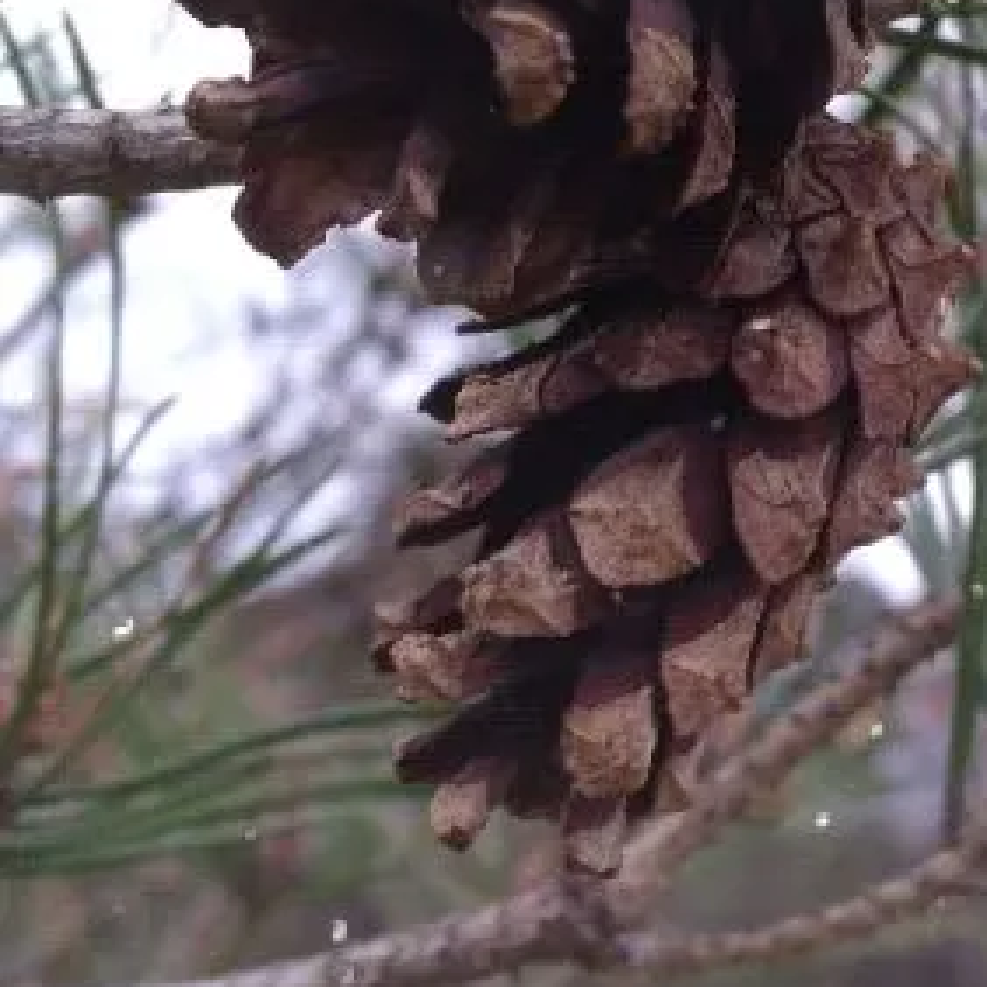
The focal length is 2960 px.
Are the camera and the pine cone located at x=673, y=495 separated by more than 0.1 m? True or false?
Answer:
true
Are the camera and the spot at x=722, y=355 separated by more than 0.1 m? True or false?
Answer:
true
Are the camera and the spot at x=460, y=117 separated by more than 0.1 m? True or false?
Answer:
true
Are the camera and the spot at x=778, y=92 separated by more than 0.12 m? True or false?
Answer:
true
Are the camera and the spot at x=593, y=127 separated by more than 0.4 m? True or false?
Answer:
false
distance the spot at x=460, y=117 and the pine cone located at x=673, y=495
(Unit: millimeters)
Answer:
29
